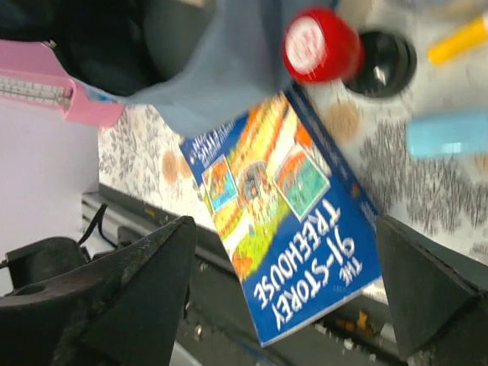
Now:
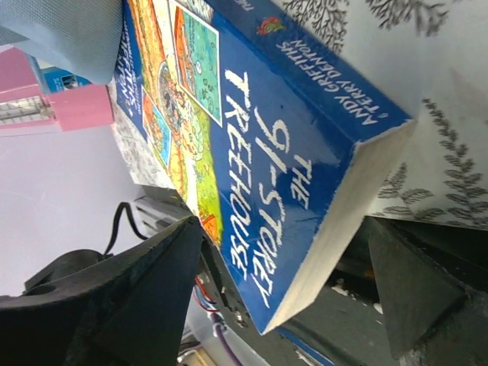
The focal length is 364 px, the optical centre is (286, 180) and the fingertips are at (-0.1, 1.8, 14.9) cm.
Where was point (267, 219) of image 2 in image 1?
[308, 278]
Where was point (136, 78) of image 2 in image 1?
[219, 148]
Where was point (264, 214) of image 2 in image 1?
[307, 275]
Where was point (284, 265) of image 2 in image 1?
[310, 308]
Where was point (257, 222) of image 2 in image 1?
[298, 277]
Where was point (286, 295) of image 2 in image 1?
[297, 325]
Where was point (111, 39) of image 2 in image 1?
[216, 119]
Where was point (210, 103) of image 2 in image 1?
[297, 204]
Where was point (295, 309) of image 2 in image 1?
[289, 334]
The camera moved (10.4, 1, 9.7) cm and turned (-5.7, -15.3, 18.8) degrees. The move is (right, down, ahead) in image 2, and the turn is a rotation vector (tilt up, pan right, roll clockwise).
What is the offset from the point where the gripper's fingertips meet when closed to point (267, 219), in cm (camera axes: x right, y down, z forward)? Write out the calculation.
Match in image 1: (308, 278)
Lens distortion: small
With the camera's turn undone = (308, 278) rotated by (5.7, 15.3, -18.8) degrees = (433, 216)
Disparity in x = 433 - 267 = 166 px
Pixels from centre = 433 - 286 = 147 px
Depth = (focal length * move right - pixels from centre * move ahead) / disparity = (364 * 10.4 - 147 * 9.7) / 166 = (3785.6 - 1425.9) / 166 = 2359.7 / 166 = 14.2 cm
Right of the camera = (x - centre x) * depth / focal length = (267 - 286) * 14.2 / 364 = -0.7 cm
Down from the camera = (y - centre y) * depth / focal length = (219 - 180) * 14.2 / 364 = 1.5 cm
From the fingertips = (right, down, depth) - fingertips = (-0.7, 1.5, 14.2) - (-0.1, 1.8, 14.9) = (-0.6, -0.3, -0.7) cm
Is that point where the fingertips would close? yes
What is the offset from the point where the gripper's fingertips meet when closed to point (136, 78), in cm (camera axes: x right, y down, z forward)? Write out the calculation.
Match in image 1: (219, 148)
Lens distortion: small
With the camera's turn undone = (219, 148) rotated by (5.7, 15.3, -18.8) degrees = (303, 120)
Disparity in x = 303 - 136 = 167 px
Pixels from centre = 303 - 286 = 17 px
Depth = (focal length * move right - pixels from centre * move ahead) / disparity = (364 * 10.4 - 17 * 9.7) / 167 = (3785.6 - 164.9) / 167 = 3620.7 / 167 = 21.7 cm
Right of the camera ~ -9.1 cm
Down from the camera ~ -6.1 cm
From the fingertips = (right, down, depth) - fingertips = (-9.1, -6.1, 21.7) - (-0.1, 1.8, 14.9) = (-9.0, -7.9, 6.8) cm
Is that point where the fingertips would close? no
